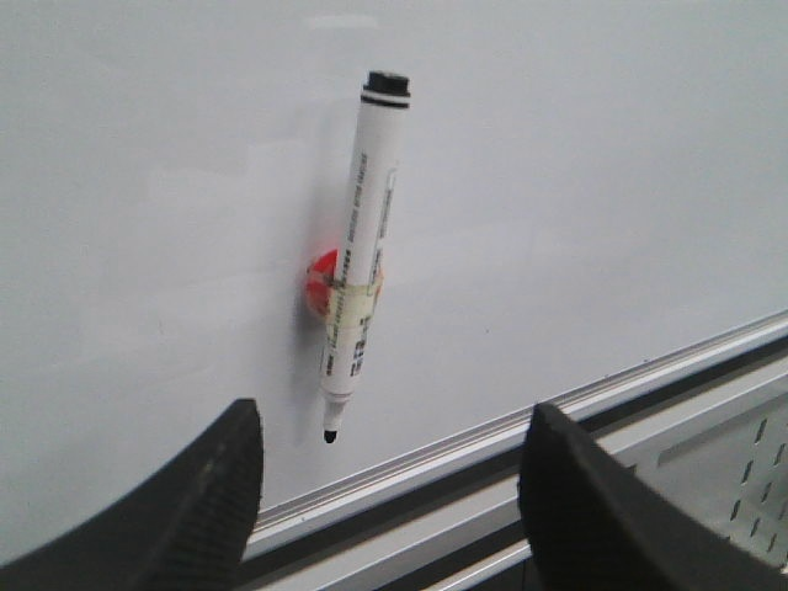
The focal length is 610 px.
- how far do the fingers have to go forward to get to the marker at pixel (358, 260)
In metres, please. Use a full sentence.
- The axial distance from the jaws to the marker at pixel (358, 260) is 0.092 m.
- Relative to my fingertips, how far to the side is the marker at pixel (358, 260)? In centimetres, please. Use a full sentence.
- The left/right gap between the gripper fingers and the marker at pixel (358, 260) measures 1.0 cm to the left.
